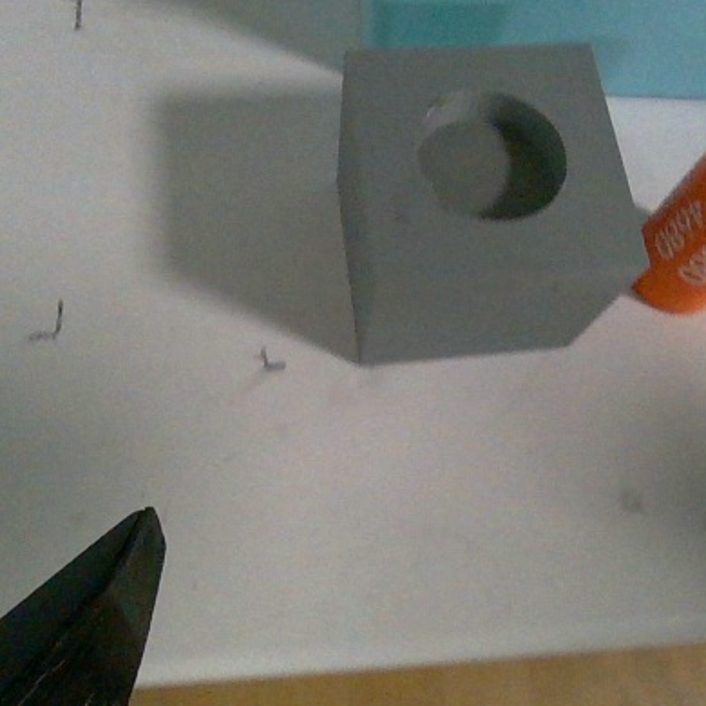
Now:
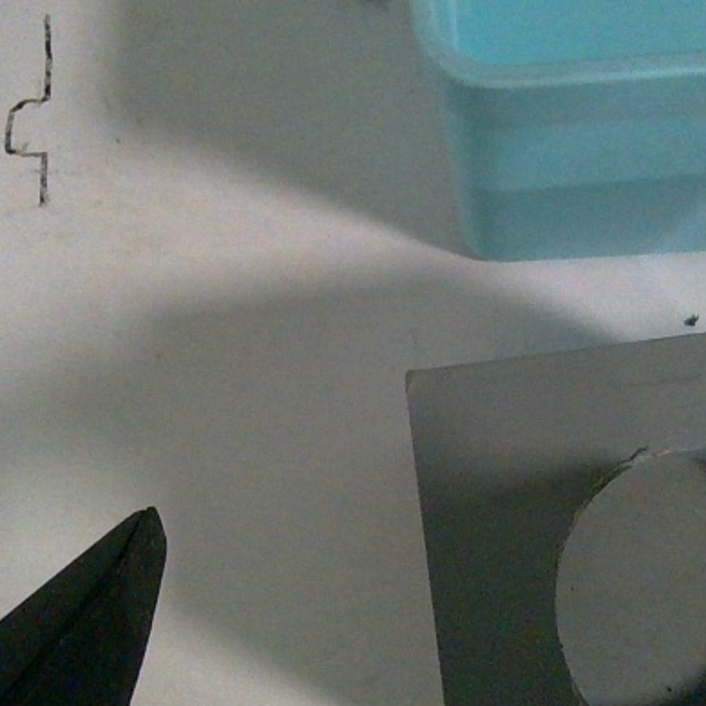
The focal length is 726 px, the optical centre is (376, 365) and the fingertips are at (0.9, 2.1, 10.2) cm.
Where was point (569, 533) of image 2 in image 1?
[423, 118]
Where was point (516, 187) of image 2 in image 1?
[402, 1]
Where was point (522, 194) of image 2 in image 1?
[405, 8]
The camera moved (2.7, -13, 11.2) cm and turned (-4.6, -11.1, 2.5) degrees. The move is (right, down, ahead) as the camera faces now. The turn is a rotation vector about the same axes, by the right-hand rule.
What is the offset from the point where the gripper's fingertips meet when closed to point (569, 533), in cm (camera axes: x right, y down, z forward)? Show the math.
Same point in image 1: (423, 118)
Lens distortion: small
Corrected for the turn = (423, 118) rotated by (4.6, 11.1, -2.5) degrees = (559, 37)
Shift in y = 37 - 533 = -496 px
Pixels from centre = 37 - 365 = -328 px
Depth = (focal length * move down - pixels from centre * move ahead) / shift = (726 * (-13) - (-328) * 11.2) / (-496) = (-9438 - (-3673.6)) / (-496) = -5764.4 / (-496) = 11.6 cm
Right of the camera = (x - centre x) * depth / focal length = (569 - 376) * 11.6 / 726 = 3.1 cm
Down from the camera = (y - centre y) * depth / focal length = (533 - 365) * 11.6 / 726 = 2.7 cm
Offset = (right, down, depth) - fingertips = (3.1, 2.7, 11.6) - (0.9, 2.1, 10.2) = (2.2, 0.6, 1.4) cm
Between the fingers? maybe
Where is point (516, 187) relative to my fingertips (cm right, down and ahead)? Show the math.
Same point in image 1: (402, 1)
Lens distortion: small
Corrected for the turn = (402, 1) rotated by (4.6, 11.1, -2.5) degrees = (532, -90)
Shift in y = -90 - 187 = -277 px
Pixels from centre = -90 - 365 = -455 px
Depth = (focal length * move down - pixels from centre * move ahead) / shift = (726 * (-13) - (-455) * 11.2) / (-277) = (-9438 - (-5096)) / (-277) = -4342 / (-277) = 15.7 cm
Right of the camera = (x - centre x) * depth / focal length = (516 - 376) * 15.7 / 726 = 3.0 cm
Down from the camera = (y - centre y) * depth / focal length = (187 - 365) * 15.7 / 726 = -3.8 cm
Offset = (right, down, depth) - fingertips = (3.0, -3.8, 15.7) - (0.9, 2.1, 10.2) = (2.1, -5.9, 5.5) cm
Between the fingers? no
